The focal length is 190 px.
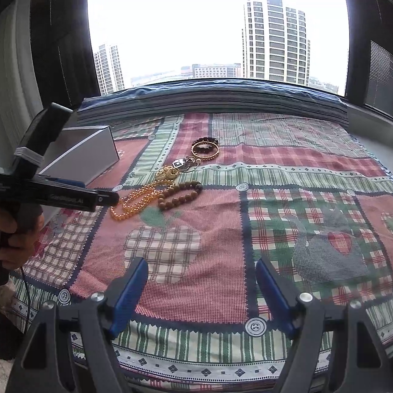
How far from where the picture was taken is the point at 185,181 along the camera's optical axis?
1.164 feet

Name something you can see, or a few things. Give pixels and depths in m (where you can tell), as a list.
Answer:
- brown wooden bead bracelet (179, 194)
- gold bangle (205, 150)
- amber bead necklace (137, 200)
- white open box (82, 151): 0.350 m

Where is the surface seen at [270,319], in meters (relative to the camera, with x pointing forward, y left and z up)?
(0.158, -0.080, -0.133)

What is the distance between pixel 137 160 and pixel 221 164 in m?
0.206

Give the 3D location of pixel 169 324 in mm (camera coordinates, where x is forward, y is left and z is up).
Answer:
(165, 31, -138)

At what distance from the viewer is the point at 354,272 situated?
0.173m

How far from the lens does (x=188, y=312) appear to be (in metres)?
0.176

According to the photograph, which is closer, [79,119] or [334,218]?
[334,218]

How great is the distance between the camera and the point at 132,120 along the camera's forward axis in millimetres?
672

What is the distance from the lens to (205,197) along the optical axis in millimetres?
319

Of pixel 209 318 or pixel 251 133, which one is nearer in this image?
pixel 209 318

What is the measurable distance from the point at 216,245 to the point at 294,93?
2.179ft

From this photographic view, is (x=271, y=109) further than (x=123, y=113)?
No

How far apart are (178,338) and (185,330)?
0.013m

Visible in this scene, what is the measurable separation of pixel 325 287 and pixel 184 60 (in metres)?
0.920

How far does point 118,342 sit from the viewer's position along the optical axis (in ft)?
0.474

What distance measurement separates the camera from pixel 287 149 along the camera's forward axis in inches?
16.60

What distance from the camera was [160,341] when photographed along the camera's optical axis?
5.79 inches
